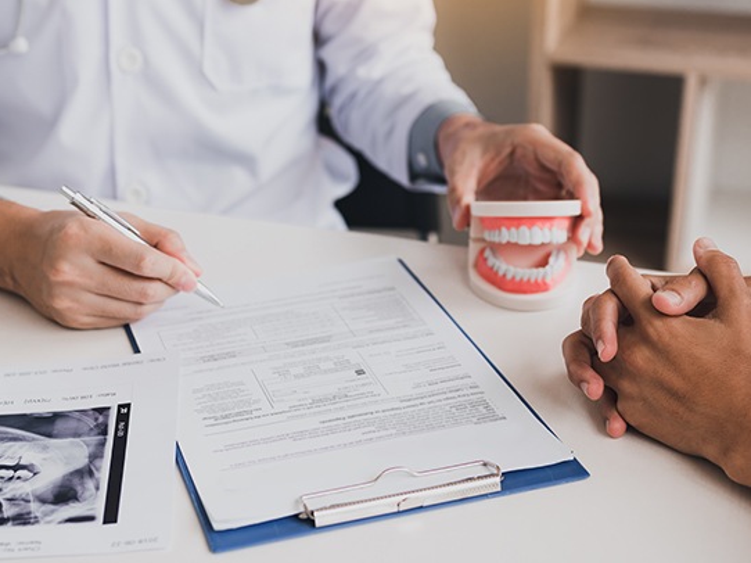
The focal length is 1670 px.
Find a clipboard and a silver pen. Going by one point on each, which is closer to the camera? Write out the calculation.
Clipboard: pixel (387, 501), depth ≈ 93.2 cm
Silver pen: pixel (122, 228), depth ≈ 113.0 cm
Compare the depths: 93.2 < 113.0
Closer to the camera: clipboard
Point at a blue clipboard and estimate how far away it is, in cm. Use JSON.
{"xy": [308, 526], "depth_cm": 92.5}
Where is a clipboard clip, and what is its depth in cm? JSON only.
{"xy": [405, 497], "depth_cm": 93.5}
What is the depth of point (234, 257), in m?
1.227
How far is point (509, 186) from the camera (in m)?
1.279
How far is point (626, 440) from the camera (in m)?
0.999
